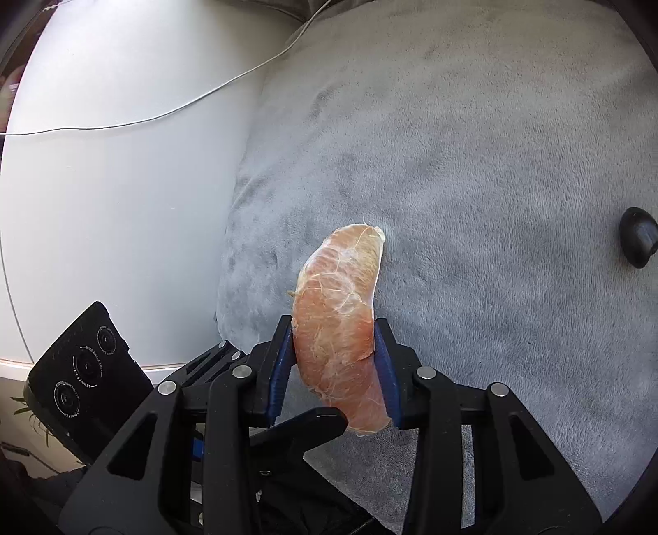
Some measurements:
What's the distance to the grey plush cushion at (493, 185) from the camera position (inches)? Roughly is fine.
About 4 in

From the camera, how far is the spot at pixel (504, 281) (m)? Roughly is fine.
About 0.10 m

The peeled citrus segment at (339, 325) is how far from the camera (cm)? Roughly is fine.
About 10 cm

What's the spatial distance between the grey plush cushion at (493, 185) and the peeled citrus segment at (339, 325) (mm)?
About 98 mm

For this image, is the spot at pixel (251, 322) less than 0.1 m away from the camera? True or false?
False

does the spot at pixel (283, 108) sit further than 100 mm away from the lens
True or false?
True

